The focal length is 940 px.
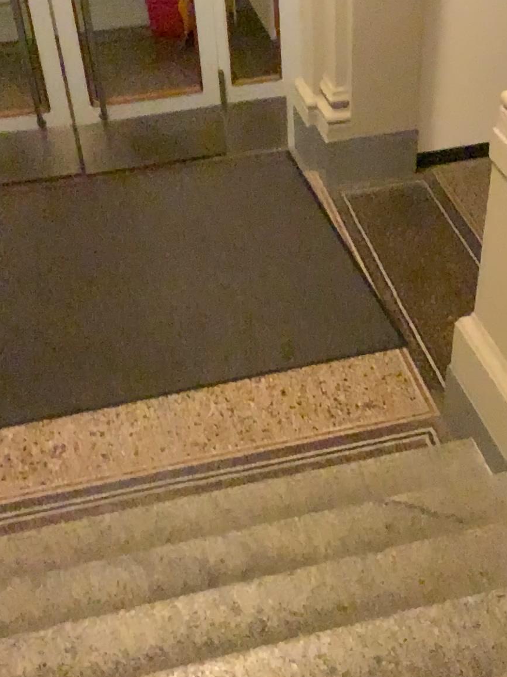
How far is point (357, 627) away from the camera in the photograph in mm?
2415

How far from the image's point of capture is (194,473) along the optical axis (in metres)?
3.61

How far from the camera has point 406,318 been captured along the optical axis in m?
4.31

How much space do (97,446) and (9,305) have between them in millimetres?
1097

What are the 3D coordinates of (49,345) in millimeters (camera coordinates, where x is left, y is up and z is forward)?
(926, -33, 4322)

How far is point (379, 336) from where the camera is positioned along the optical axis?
4.22 meters

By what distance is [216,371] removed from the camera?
4116 mm

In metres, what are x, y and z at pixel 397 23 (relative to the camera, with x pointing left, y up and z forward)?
(-0.76, 1.65, 4.96)

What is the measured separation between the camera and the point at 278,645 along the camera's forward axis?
2400 millimetres

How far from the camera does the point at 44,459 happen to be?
3.76 metres

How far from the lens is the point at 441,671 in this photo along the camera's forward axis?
7.29 feet

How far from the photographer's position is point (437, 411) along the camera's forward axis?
3.77m

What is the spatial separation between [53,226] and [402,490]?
8.93ft

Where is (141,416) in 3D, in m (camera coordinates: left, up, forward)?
(0.46, -0.32, 3.93)

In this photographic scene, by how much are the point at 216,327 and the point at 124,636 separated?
6.48 feet
